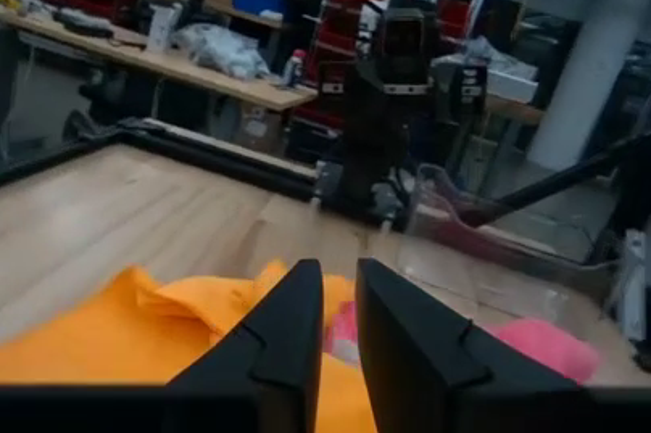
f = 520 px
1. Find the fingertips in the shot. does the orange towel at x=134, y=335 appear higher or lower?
In the shot, the orange towel at x=134, y=335 appears lower than the fingertips.
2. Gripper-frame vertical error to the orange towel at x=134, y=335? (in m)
It's 0.160 metres down.
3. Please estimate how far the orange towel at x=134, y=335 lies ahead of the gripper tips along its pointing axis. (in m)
Roughly 0.213 metres ahead of the tips.
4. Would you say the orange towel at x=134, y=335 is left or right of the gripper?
Going by the photo, left.
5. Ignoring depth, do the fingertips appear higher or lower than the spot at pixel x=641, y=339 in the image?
The fingertips are higher in the image.
